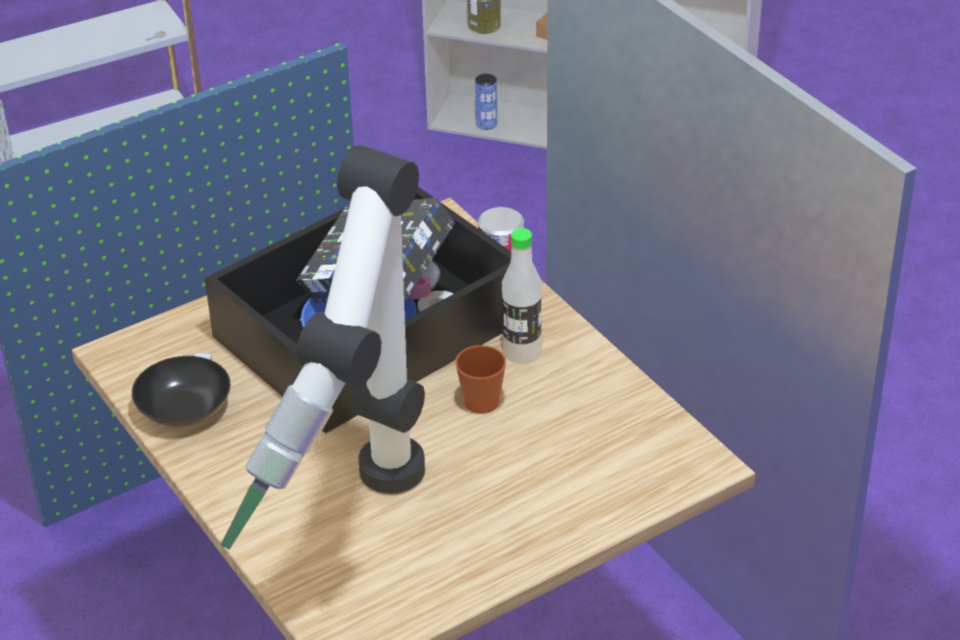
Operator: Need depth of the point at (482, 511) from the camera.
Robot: 9.2 feet
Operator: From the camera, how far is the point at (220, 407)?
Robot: 9.7 feet
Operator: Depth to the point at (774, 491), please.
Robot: 10.7 feet
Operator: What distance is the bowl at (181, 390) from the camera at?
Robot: 9.9 feet
